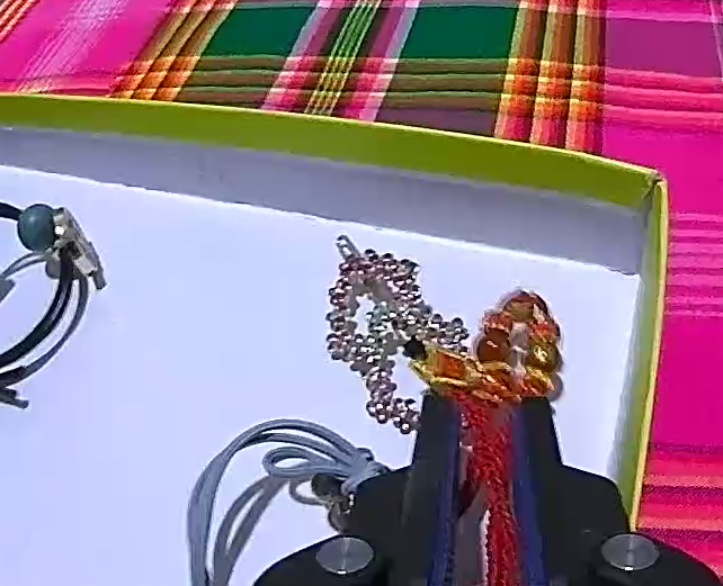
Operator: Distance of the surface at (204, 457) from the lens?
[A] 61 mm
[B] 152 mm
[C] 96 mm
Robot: [B] 152 mm
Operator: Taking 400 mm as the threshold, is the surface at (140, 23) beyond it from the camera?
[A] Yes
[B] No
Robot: [B] No
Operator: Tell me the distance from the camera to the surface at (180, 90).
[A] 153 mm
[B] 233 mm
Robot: [B] 233 mm
